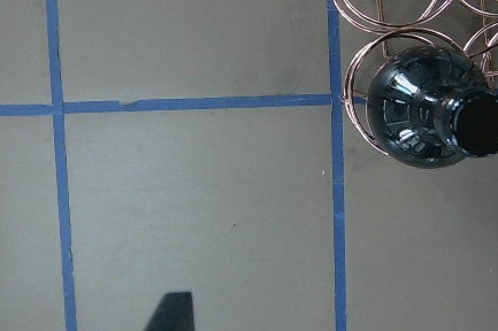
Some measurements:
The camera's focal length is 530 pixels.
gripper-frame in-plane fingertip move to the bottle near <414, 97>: right: 4.1 cm and up: 5.1 cm
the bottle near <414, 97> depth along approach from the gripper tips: 12.6 cm
